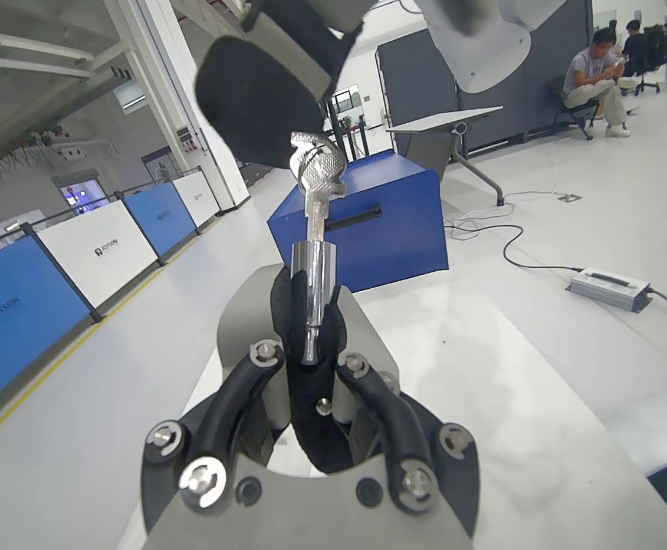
From the camera's viewpoint, is pixel (x=535, y=49) closer in than pixel (x=49, y=208)? (yes/no) Answer: Yes
how far away is pixel (x=85, y=523) from the camera in this shot
Measure in feet. Answer: Around 2.9ft
Check which of pixel (x=318, y=37) and pixel (x=189, y=31) is farther from the camera. Answer: Pixel (x=189, y=31)
Report the point-to-point distance between pixel (x=318, y=37) and pixel (x=189, y=31). Measure in feet. Answer: Around 25.2ft
Looking at this photo, what's the depth of pixel (x=91, y=109) (feet)? Answer: Around 16.3ft
